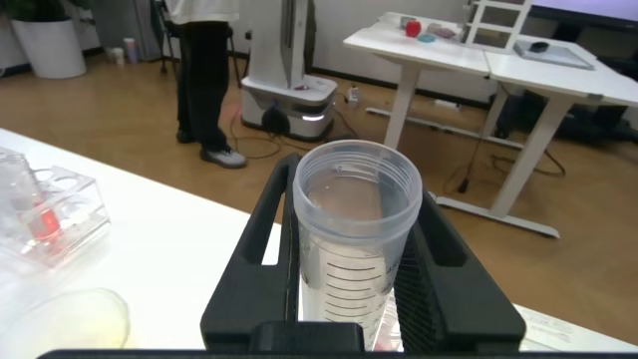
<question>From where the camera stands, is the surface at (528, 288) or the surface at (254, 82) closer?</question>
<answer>The surface at (528, 288).</answer>
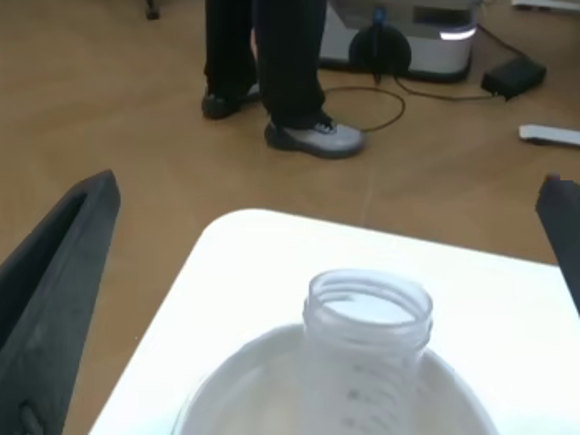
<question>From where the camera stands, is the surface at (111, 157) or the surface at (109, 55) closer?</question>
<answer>The surface at (111, 157).</answer>
